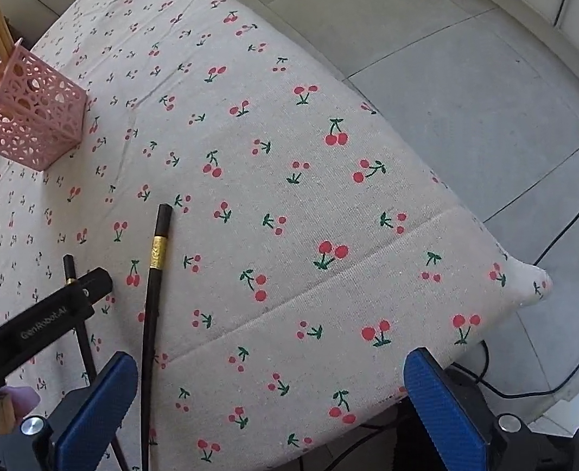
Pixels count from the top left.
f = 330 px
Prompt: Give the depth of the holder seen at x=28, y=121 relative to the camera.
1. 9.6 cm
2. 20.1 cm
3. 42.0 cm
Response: 2.

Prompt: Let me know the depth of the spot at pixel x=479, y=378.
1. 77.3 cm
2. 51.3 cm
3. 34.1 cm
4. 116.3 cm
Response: 3.

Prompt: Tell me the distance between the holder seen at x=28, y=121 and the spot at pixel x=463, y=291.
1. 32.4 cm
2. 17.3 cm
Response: 1.

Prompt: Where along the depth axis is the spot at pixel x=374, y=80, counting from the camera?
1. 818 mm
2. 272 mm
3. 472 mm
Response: 3.

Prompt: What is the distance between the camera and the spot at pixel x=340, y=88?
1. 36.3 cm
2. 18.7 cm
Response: 2.

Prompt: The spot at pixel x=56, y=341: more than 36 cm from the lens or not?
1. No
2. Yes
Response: 1.

